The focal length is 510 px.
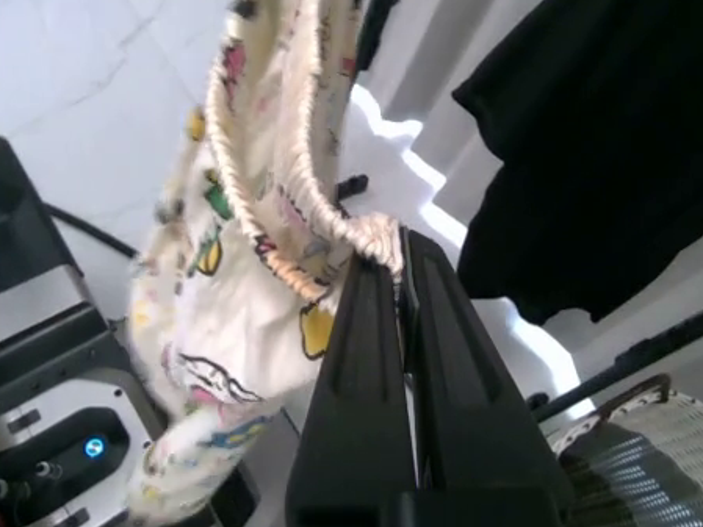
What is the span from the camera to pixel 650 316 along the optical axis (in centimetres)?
107.9

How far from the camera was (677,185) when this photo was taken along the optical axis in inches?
24.34

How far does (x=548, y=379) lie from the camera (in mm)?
1205

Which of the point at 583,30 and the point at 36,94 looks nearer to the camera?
the point at 583,30

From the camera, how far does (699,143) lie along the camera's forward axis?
0.577 meters

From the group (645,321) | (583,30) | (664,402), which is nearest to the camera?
(583,30)

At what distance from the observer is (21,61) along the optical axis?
1.251 meters

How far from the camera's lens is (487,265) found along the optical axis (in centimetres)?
77.3

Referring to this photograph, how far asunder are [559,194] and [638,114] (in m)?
0.130

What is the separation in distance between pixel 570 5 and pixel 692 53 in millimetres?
142

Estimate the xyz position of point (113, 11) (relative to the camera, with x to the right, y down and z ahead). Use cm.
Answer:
(-67.1, -71.1, 140.1)

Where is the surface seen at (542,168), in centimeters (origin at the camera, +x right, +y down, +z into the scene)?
(24.0, -12.0, 63.0)

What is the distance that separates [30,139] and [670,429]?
141.6cm

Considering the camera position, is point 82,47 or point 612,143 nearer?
point 612,143

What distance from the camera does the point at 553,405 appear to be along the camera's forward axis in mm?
888

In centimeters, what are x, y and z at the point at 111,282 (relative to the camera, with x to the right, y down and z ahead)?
(-49.9, 3.9, 104.6)

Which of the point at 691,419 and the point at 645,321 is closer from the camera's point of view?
the point at 691,419

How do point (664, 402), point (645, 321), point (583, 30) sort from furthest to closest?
point (645, 321)
point (664, 402)
point (583, 30)

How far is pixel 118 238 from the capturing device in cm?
108.8

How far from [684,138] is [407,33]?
3.198 feet

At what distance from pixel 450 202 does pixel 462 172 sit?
88mm

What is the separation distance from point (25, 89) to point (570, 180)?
1.262 meters

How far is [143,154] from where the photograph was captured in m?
1.207
